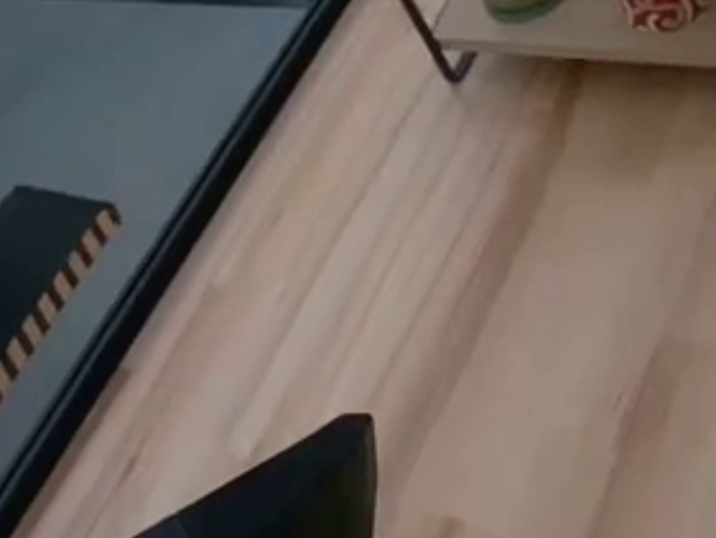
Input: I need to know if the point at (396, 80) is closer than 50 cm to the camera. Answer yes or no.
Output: no
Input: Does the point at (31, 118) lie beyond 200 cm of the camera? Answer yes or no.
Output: yes
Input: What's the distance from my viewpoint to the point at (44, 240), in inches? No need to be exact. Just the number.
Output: 103
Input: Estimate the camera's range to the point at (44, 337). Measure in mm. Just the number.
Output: 2371
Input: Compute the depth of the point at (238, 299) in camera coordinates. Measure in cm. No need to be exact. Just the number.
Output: 64
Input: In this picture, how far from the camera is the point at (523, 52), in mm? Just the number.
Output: 579
